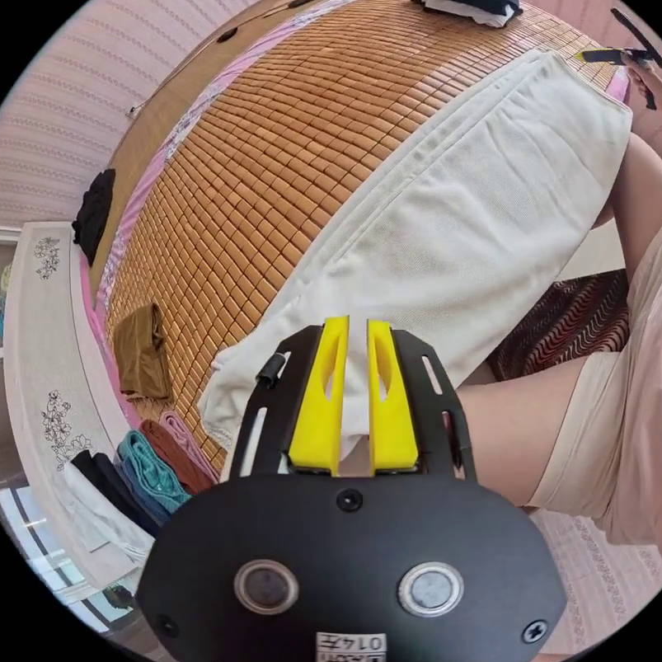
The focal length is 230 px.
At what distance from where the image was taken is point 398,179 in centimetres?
25.4

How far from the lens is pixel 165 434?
48.2 centimetres

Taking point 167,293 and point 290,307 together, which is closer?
point 290,307

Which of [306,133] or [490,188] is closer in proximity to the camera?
[490,188]

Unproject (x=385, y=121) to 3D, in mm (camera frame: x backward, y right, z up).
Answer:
(-293, 83, 363)

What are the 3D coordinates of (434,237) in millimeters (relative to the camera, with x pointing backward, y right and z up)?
(-244, 123, 112)

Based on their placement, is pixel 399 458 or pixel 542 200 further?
pixel 542 200

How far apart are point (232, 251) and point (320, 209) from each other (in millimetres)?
191

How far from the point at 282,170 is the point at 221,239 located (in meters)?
0.18

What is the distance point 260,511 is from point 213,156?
679mm

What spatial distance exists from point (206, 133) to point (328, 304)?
2.140 feet

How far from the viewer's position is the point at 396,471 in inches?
2.36

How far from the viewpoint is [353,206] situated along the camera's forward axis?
0.28 m

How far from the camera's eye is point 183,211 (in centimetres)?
47.8

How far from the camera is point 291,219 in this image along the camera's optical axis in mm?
364

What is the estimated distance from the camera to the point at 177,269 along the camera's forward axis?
48.4 cm

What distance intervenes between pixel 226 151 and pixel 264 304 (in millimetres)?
406

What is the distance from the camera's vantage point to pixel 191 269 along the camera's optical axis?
0.46 metres

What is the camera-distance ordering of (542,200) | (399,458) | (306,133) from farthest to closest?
(306,133), (542,200), (399,458)

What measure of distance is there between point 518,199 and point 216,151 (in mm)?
646

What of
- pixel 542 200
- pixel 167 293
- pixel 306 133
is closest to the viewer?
pixel 542 200

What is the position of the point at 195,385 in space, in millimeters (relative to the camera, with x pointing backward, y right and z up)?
(-473, -307, -124)

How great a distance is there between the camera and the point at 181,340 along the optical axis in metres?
0.49
